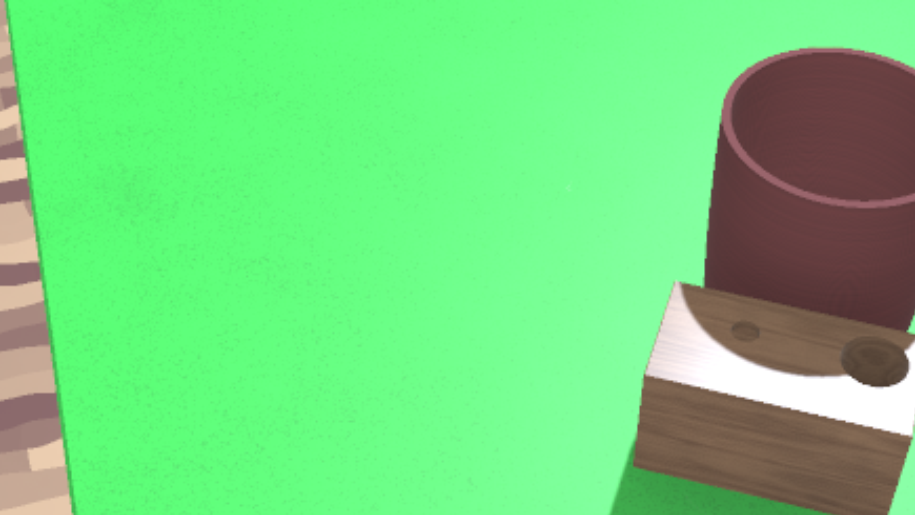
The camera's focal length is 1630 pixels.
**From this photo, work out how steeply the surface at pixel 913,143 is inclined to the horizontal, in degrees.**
89°

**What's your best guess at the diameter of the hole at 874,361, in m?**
0.03 metres

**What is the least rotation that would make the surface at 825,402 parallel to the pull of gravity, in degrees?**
90°

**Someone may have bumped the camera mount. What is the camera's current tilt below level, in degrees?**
44°

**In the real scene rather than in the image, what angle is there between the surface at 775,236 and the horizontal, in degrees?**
89°

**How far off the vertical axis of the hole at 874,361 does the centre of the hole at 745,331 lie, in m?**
0.05 metres

